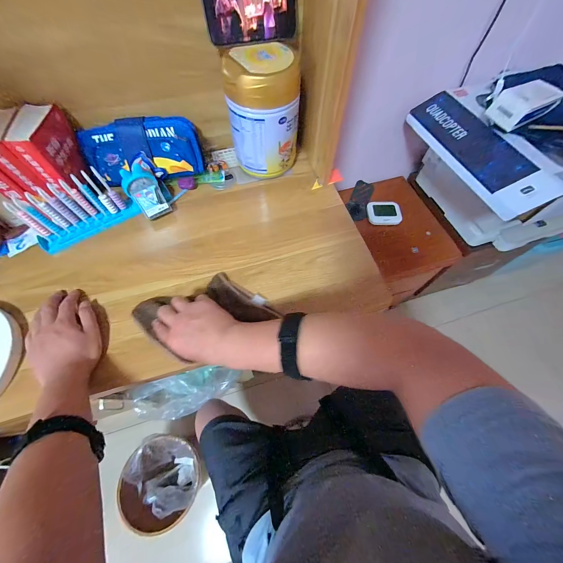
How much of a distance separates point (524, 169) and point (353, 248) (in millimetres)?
433

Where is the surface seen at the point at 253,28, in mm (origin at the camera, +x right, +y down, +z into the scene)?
(-45, -406, 395)

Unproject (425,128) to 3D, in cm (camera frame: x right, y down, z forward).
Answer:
(37.7, -40.0, 64.6)

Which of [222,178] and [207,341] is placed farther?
[222,178]

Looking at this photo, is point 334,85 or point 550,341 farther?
point 550,341

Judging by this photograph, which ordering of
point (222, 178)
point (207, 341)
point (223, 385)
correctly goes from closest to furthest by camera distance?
point (207, 341), point (222, 178), point (223, 385)

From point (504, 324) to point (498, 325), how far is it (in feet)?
0.11

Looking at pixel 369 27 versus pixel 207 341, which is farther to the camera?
pixel 369 27

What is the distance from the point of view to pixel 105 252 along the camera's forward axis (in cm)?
46.1

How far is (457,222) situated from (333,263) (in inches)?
23.52

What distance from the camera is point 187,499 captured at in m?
0.68

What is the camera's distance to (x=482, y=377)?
0.20 meters

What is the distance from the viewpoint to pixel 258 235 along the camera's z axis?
0.47m

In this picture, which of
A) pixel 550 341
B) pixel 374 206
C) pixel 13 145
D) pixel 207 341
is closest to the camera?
pixel 207 341

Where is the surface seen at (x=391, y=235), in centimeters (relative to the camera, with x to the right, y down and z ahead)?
(36.8, -15.5, 82.4)

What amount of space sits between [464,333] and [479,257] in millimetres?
1131

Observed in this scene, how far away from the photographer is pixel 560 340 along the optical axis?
1.21m

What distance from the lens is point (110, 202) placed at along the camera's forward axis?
460 mm

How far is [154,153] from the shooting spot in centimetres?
48.3

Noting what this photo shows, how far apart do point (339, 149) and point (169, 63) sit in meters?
0.62

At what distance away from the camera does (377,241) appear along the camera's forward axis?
841mm

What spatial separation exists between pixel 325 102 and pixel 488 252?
73.7cm

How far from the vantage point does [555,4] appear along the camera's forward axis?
871 mm
